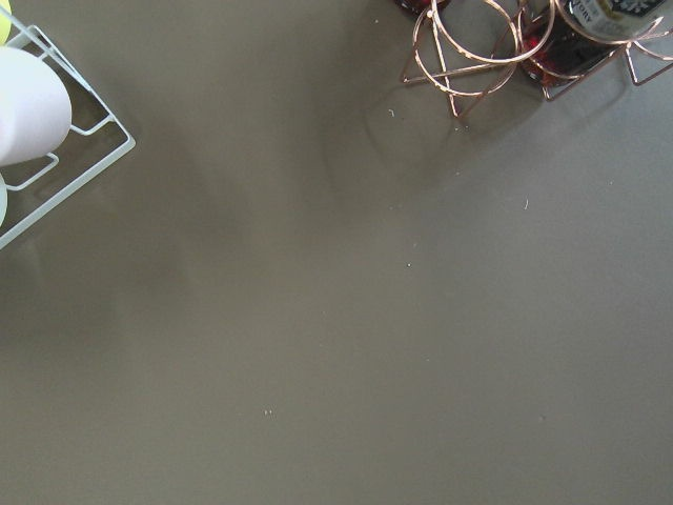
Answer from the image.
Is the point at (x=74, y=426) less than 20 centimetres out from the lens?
no
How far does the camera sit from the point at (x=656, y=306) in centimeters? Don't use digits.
forty-four centimetres
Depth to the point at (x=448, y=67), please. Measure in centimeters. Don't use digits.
forty-four centimetres
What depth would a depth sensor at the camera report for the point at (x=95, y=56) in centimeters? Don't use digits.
forty-two centimetres
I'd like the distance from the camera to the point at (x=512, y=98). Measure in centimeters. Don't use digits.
forty-five centimetres
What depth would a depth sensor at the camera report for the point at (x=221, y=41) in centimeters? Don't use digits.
forty-three centimetres
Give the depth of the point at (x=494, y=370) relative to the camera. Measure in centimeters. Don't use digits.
forty-three centimetres
